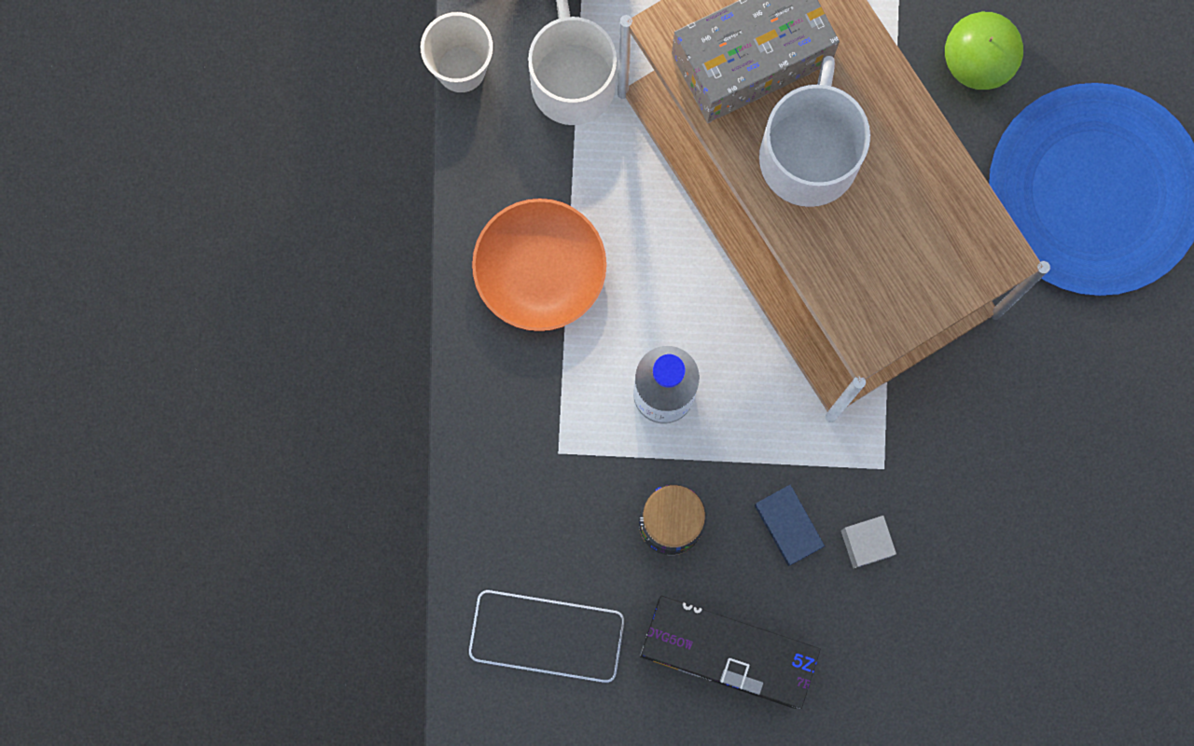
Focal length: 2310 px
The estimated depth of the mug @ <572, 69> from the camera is 2.36 m.
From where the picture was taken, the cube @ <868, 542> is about 2.26 m away.
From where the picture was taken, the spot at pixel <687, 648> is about 2.19 m away.
